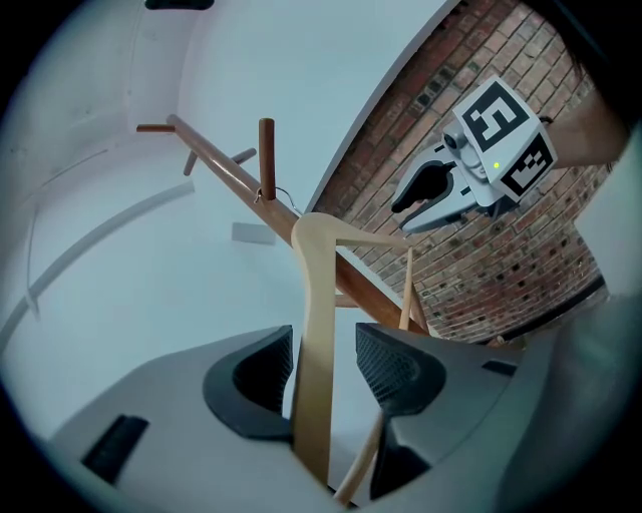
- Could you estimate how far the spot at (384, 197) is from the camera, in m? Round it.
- 0.58 meters.
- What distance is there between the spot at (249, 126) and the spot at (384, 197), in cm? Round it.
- 70 centimeters.
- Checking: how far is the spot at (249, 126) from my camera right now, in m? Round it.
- 0.53 meters.
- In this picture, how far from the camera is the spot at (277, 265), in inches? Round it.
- 29 inches.
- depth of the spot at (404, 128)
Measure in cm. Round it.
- 40 centimeters.
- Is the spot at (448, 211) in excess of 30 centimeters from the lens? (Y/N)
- N.
